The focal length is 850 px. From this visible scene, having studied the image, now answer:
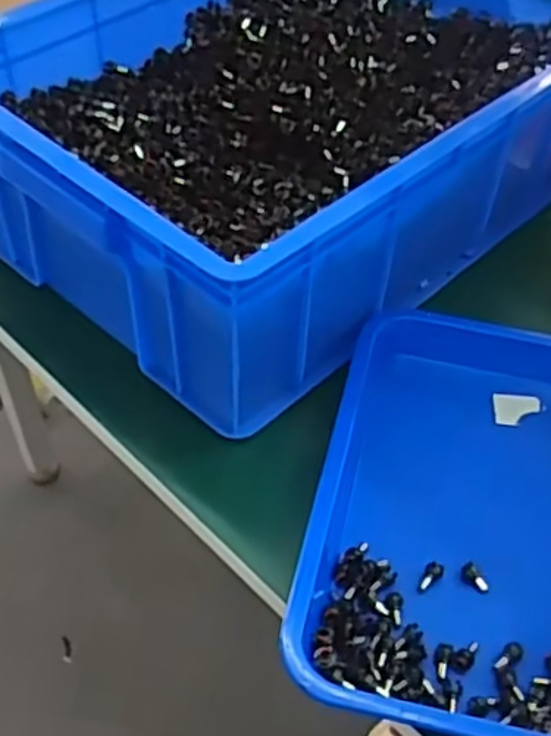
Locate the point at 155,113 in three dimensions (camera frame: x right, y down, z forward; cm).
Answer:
(-10.0, -21.1, 73.2)

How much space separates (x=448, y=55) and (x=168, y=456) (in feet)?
1.471

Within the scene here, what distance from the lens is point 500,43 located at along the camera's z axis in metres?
0.775

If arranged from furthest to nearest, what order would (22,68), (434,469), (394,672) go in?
(22,68)
(434,469)
(394,672)

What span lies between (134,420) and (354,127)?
33.3cm

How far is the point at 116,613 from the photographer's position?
4.252ft

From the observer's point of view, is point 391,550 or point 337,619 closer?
point 337,619

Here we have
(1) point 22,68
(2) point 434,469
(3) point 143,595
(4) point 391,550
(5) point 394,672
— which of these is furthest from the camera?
(3) point 143,595

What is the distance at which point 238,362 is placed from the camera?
0.571 meters

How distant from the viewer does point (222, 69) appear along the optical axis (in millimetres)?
791

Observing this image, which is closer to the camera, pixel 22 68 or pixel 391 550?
pixel 391 550

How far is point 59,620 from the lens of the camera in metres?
1.307

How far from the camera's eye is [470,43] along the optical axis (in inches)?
30.92

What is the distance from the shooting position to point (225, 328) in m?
0.549

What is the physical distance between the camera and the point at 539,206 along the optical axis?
2.732 feet

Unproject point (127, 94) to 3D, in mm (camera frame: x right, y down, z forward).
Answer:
(-125, -230, 744)

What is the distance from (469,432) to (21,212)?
39.3 cm

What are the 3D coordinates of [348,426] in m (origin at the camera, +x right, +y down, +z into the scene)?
(0.052, 0.042, 0.598)

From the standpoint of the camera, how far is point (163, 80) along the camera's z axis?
793 millimetres

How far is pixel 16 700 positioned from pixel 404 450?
874 mm

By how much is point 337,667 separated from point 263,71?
1.764 ft

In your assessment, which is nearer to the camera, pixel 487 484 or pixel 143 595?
pixel 487 484

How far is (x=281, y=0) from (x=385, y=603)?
590mm
